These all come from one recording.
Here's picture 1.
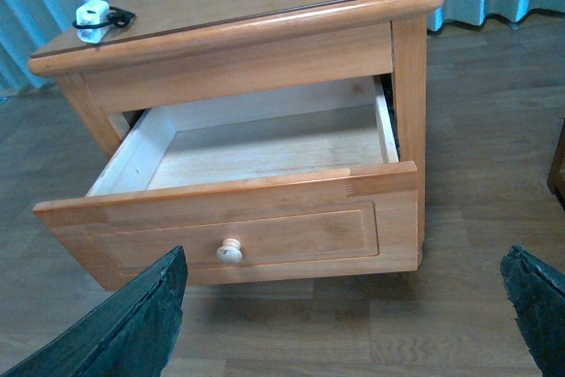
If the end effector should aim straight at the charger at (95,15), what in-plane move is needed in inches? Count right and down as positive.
(-9.5, -0.2)
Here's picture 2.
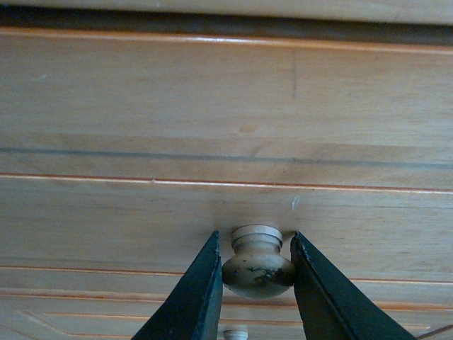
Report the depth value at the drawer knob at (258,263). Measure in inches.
3.4
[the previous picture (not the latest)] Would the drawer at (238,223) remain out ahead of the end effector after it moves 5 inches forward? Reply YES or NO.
YES
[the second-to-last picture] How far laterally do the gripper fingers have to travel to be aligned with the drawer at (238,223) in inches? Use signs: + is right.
-2.9
